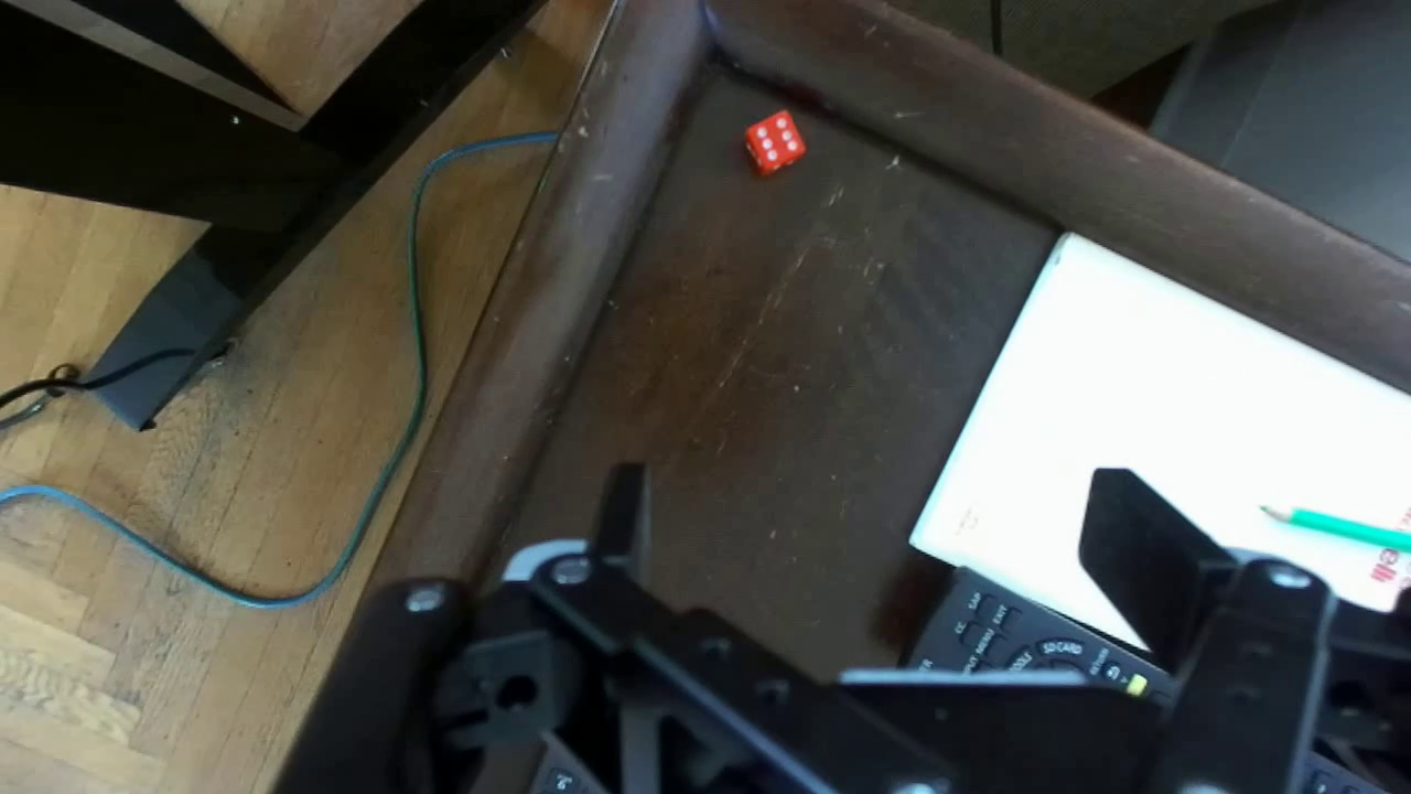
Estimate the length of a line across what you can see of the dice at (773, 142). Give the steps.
Real span ≈ 1.8 cm
Edges: (749, 155), (798, 131)
Span in pixels = √((798 − 749)² + (155 − 131)²) = 55 px
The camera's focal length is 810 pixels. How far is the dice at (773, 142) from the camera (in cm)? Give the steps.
Depth = focal length × real span / span in pixels = 810 × 1.8 / 55 = 26.5 cm
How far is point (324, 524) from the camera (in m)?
0.960
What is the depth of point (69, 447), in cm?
93.1
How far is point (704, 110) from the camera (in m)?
0.277
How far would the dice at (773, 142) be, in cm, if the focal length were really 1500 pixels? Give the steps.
Depth = focal length × real span / span in pixels = 1500 × 1.8 / 55 = 49.1 cm
